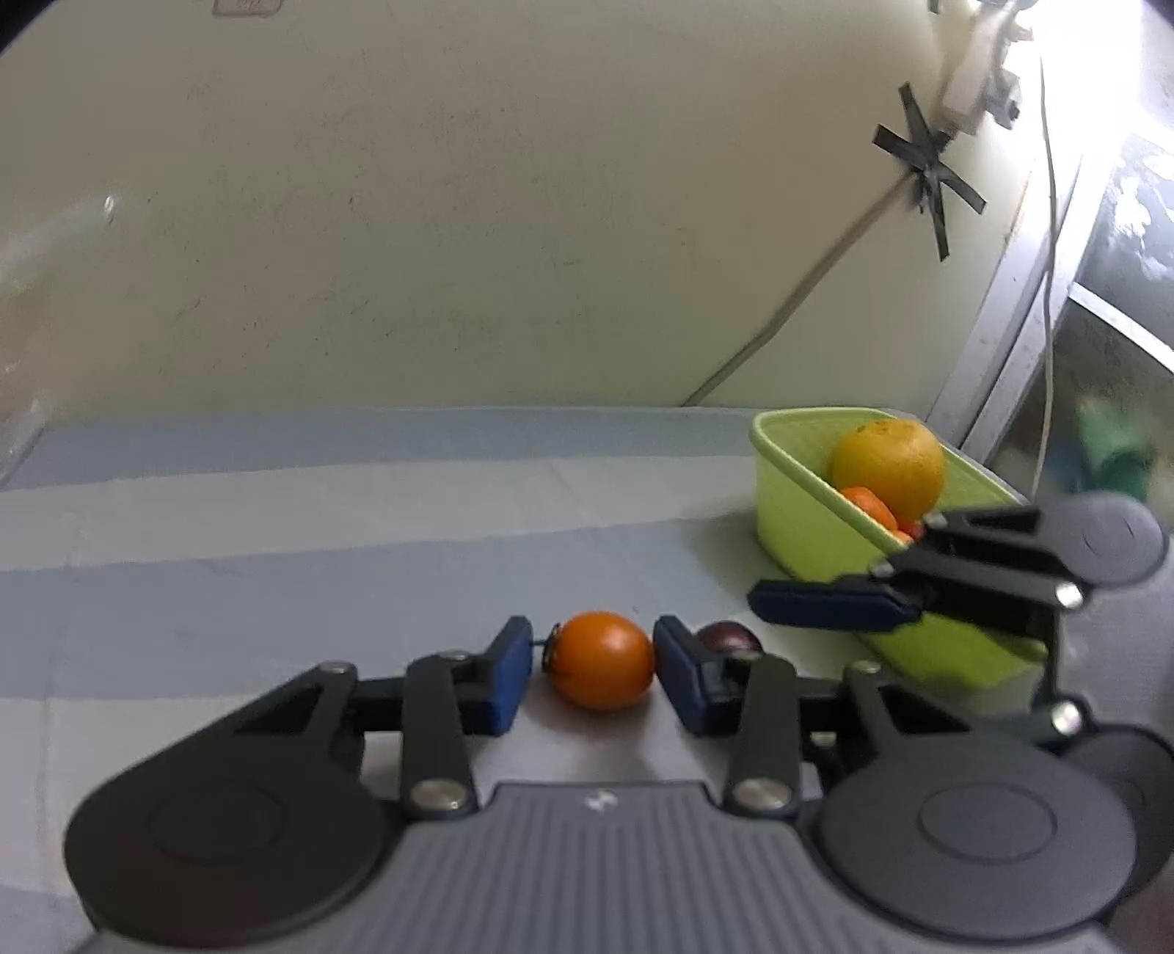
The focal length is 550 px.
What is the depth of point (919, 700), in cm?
7.6
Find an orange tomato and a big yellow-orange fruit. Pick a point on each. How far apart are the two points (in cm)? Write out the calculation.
Orange tomato: pixel (601, 660), depth ≈ 14.3 cm
Big yellow-orange fruit: pixel (894, 459), depth ≈ 25.2 cm
Offset in the image plane ≈ 16.5 cm
Depth offset = 25.2 - 14.3 = 10.9 cm
Straight-line distance = √(offset in the image plane² + depth offset²) = √(16.5² + 10.9²) = 19.8 cm
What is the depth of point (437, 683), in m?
0.09
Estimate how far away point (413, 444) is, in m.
0.26
